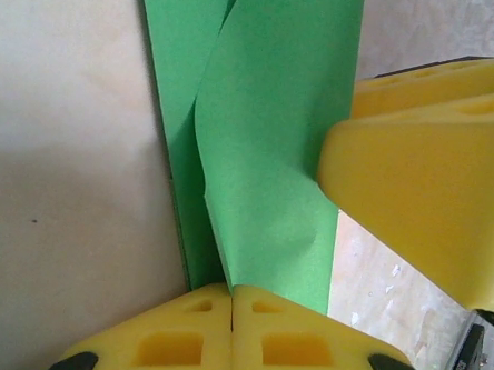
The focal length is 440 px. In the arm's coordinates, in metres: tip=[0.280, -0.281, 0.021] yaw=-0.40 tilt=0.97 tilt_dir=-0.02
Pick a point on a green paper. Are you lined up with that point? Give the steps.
Green paper: pixel (278, 78)
Where the gripper would land if lowered straight down: (206, 298)
Gap right in the image ~ 0.010 m
Gap up in the image ~ 0.049 m
Image right, in the arm's axes = (cos(yaw), sin(yaw)) = (cos(-0.40), sin(-0.40)) = (0.921, -0.389)
Image up, in the arm's axes = (-sin(yaw), cos(yaw)) = (0.389, 0.921)
Move = gap right * image right + gap up * image up = 0.010 * (0.921, -0.389) + 0.049 * (0.389, 0.921) = (0.028, 0.041) m
New position = tip + move = (0.280, -0.281) + (0.028, 0.041) = (0.308, -0.240) m
Distance to move = sqrt(0.028**2 + 0.041**2) = 0.050 m
Lined up (within 0.02 m)? 0.050 >= 0.02, so no
